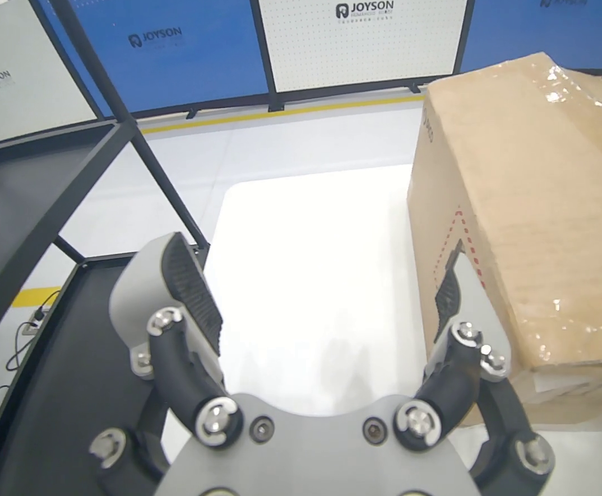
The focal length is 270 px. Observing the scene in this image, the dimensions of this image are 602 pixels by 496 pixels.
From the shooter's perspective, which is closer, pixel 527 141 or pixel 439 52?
pixel 527 141

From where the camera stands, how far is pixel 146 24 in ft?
5.91

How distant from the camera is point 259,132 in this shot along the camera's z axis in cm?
198.1

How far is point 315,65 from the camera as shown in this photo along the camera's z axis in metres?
1.99

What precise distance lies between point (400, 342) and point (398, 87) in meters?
2.42

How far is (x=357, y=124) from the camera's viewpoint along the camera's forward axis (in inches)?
75.05

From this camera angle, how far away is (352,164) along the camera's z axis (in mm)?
1595

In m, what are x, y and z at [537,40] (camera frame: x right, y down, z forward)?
(1.804, -1.597, 1.734)

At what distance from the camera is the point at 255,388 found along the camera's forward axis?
26.4 centimetres

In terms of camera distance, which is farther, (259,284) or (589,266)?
(259,284)

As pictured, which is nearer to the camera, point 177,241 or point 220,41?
point 177,241

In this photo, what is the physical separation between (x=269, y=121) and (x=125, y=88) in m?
1.21

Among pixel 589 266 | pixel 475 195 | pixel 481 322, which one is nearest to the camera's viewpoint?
pixel 481 322

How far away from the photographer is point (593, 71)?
5.981 feet

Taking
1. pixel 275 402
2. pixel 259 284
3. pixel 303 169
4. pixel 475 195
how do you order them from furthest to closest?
1. pixel 303 169
2. pixel 259 284
3. pixel 275 402
4. pixel 475 195

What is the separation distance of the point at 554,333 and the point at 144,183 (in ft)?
6.52

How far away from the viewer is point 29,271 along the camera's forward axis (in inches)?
11.22

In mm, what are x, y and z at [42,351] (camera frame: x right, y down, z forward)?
(-585, 235, 605)

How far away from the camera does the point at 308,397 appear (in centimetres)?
25.2

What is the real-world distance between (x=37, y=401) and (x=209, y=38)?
2256 mm

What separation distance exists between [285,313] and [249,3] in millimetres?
2241

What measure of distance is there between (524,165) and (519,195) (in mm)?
31

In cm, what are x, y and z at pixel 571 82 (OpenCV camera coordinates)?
(24.5, -15.1, 20.4)
